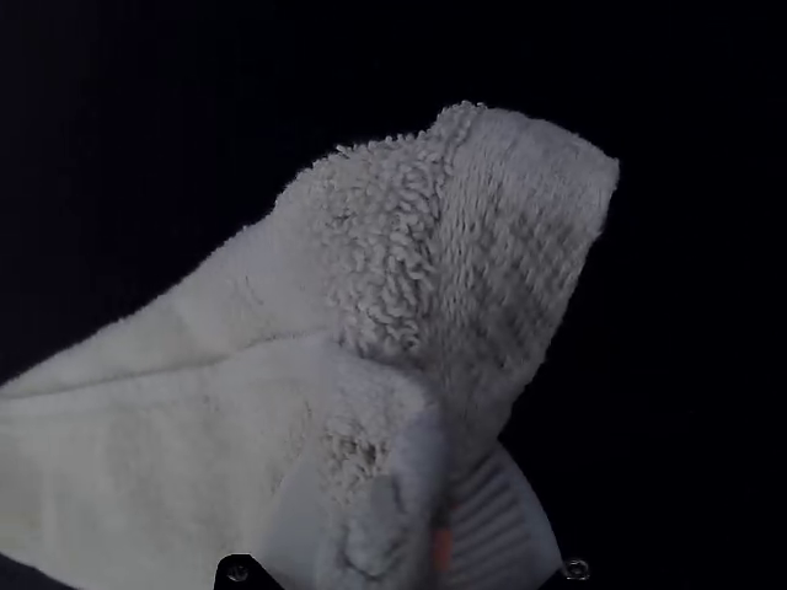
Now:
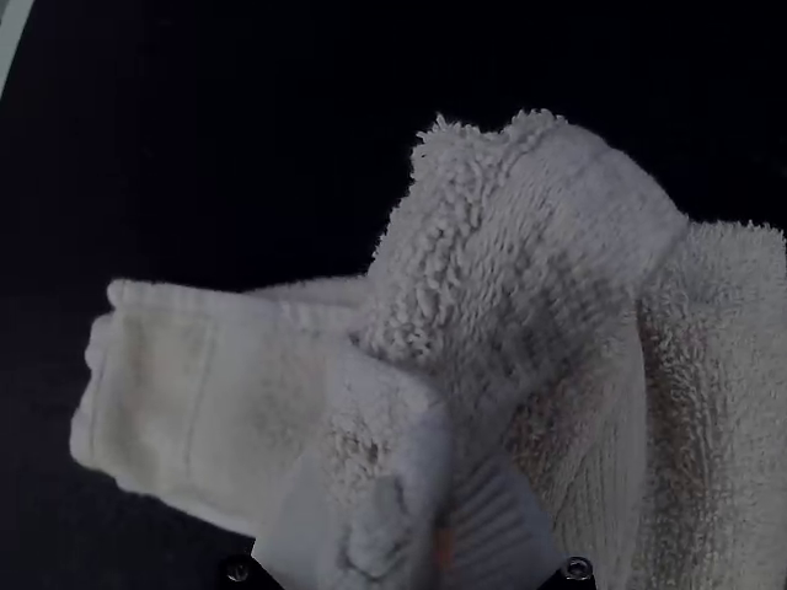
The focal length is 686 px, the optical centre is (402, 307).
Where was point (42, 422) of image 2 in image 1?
out of view
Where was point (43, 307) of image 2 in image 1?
out of view
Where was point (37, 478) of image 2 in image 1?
out of view
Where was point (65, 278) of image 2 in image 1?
out of view
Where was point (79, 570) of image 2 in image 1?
out of view
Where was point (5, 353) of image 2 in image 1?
out of view
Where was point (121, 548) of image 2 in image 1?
out of view
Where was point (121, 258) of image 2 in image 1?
out of view
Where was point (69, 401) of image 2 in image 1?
out of view
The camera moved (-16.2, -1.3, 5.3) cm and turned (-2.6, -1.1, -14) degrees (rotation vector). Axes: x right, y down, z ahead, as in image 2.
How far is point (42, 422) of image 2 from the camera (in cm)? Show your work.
Same point in image 1: out of view, so can't triangulate
Depth by eye ≈ 37.0 cm
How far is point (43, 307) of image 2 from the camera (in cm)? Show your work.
Same point in image 1: out of view, so can't triangulate
Depth by eye ≈ 38.2 cm
